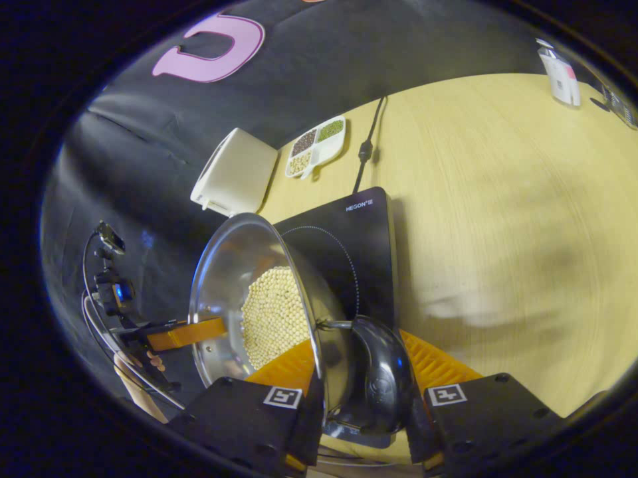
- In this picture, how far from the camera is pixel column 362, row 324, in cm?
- Around 9.5 centimeters.
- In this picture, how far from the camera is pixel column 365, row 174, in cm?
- Around 30.9 centimeters.
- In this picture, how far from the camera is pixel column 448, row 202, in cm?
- Around 20.4 centimeters.
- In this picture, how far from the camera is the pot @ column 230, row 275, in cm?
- Around 28.5 centimeters.
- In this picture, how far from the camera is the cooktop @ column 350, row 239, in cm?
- Around 21.2 centimeters.
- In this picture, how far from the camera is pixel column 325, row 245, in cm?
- Around 23.0 centimeters.
